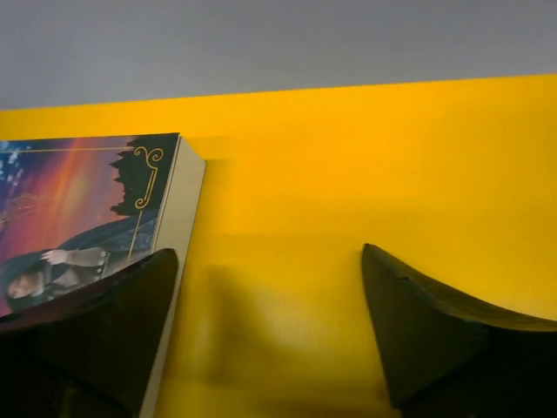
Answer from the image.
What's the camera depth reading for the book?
approximately 0.162 m
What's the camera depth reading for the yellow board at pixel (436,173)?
approximately 0.160 m
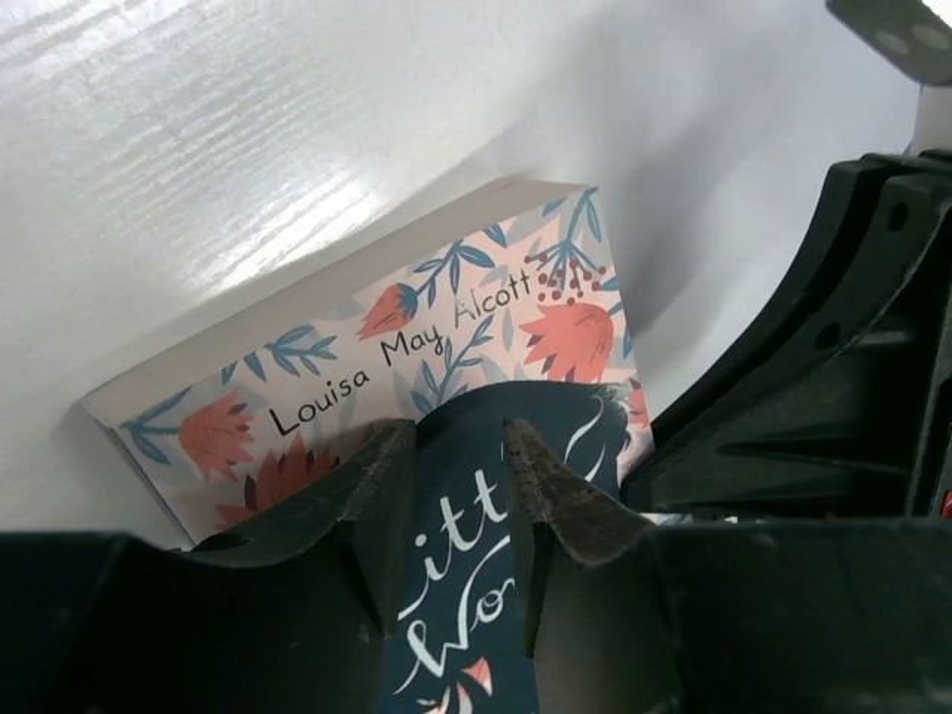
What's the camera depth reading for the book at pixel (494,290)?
approximately 0.150 m
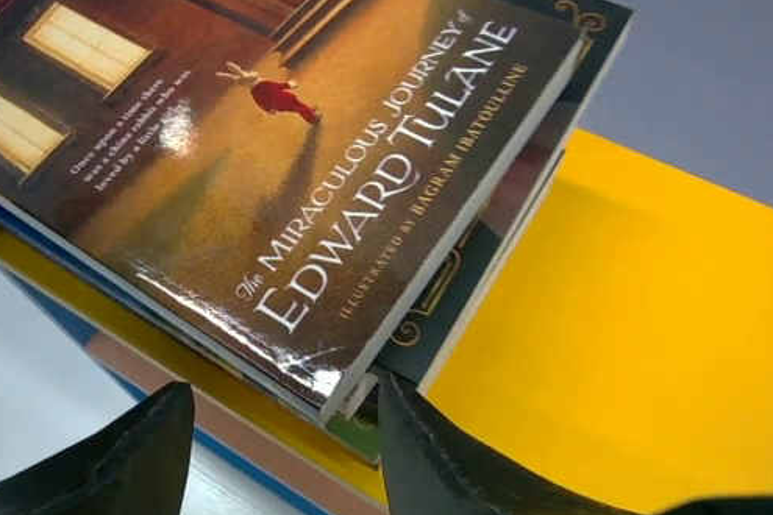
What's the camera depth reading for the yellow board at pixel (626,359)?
approximately 0.239 m
